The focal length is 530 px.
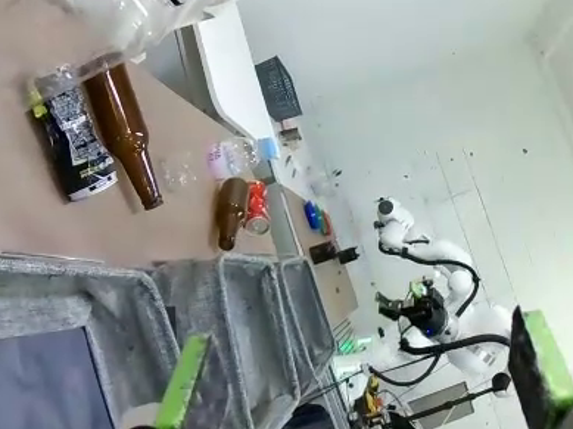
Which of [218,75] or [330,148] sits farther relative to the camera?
[330,148]

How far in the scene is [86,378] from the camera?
1.437 ft

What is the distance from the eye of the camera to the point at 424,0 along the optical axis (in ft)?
11.10

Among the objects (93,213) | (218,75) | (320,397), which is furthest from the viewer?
(320,397)

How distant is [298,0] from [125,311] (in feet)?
10.15

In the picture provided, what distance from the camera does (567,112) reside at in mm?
3808

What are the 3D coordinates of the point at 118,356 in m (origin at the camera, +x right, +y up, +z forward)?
(-0.162, -0.135, 0.484)

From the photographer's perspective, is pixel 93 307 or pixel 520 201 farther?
pixel 520 201

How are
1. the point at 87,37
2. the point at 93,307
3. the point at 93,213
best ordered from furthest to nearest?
the point at 87,37, the point at 93,213, the point at 93,307

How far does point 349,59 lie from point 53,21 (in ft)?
11.71

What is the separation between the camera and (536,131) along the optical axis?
387.7cm

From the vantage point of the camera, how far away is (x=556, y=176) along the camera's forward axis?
149.15 inches

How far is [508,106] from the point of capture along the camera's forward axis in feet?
12.99

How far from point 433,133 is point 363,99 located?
63.5 cm

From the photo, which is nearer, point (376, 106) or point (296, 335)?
point (296, 335)

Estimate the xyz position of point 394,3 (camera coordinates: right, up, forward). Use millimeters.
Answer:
(710, 1430, 3383)

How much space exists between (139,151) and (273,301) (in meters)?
0.32

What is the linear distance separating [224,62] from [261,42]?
85.26 inches

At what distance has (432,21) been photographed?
3616 mm

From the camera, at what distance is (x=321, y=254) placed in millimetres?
2579

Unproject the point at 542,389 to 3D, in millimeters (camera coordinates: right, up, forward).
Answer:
(55, -39, 103)

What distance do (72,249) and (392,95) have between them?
395.4 centimetres

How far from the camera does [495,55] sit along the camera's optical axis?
13.269 ft
